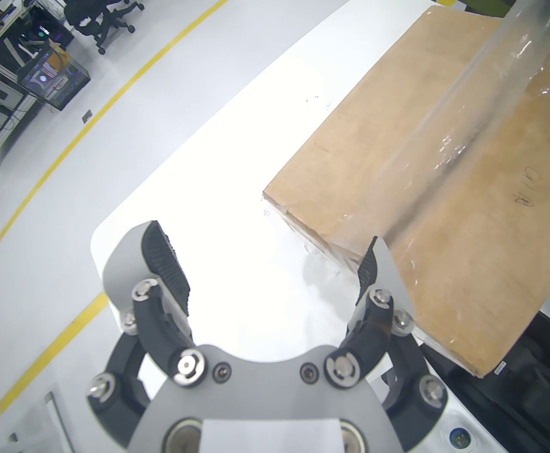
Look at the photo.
What's the depth to the spot at (132, 383)? Its depth is about 2.7 inches.
For the spot at (154, 52) and the spot at (369, 128), whose distance to the camera is larger? The spot at (154, 52), by depth.
Figure out whether the spot at (252, 92) or the spot at (250, 413) is nearer the camera. Going with the spot at (250, 413).
From where the camera stands, is the spot at (466, 185) or the spot at (67, 267) closer? The spot at (466, 185).
Could you tell me how far apart the spot at (132, 383) and the spot at (250, 413) really are? About 1.9 inches, straight-line.
